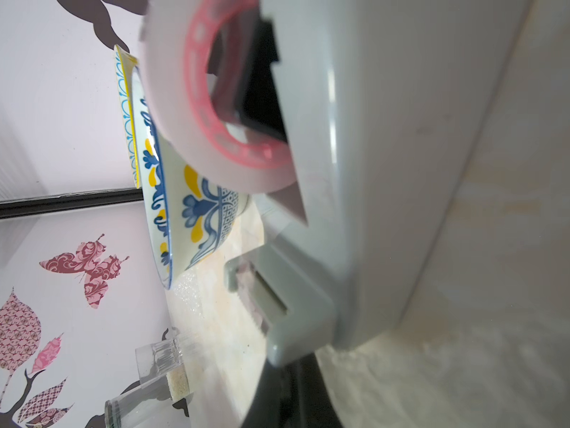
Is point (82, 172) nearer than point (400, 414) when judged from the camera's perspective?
No

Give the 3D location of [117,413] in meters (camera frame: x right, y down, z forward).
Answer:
(-0.353, 0.392, 0.527)

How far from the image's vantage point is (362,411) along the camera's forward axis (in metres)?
0.103

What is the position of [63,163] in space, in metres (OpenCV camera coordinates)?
(-0.510, -0.110, 0.565)

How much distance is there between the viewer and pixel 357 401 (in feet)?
0.344

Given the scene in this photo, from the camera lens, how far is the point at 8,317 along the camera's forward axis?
0.600 meters

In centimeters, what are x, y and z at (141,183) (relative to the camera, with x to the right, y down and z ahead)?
(-11.9, -2.4, 20.2)

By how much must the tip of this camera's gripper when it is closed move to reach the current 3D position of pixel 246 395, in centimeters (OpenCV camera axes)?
(-4.0, 11.2, 13.6)

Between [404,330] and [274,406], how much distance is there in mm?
48

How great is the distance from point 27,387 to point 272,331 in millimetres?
869

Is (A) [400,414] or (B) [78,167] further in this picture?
(B) [78,167]

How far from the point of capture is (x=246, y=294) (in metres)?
0.077

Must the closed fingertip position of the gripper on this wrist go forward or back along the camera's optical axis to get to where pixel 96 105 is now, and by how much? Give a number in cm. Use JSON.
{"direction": "forward", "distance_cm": 34.0}

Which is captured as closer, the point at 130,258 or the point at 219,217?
the point at 219,217

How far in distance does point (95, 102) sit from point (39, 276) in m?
0.497

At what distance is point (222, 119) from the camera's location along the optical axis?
5.0 cm

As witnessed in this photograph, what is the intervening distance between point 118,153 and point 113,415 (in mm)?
537

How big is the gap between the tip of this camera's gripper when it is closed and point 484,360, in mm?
61

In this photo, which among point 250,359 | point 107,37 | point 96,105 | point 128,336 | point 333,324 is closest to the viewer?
point 333,324

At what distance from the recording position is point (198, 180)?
11.4 cm

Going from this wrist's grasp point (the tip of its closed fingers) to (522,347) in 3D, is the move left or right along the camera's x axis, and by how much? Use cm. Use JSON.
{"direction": "right", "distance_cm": 5.1}

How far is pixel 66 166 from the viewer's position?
580 mm

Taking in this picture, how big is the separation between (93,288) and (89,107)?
1.594 ft

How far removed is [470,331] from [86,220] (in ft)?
2.985

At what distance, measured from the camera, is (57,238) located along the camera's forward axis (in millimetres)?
678

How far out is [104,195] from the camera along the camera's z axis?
741 millimetres

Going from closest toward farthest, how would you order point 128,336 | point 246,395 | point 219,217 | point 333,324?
1. point 333,324
2. point 219,217
3. point 246,395
4. point 128,336
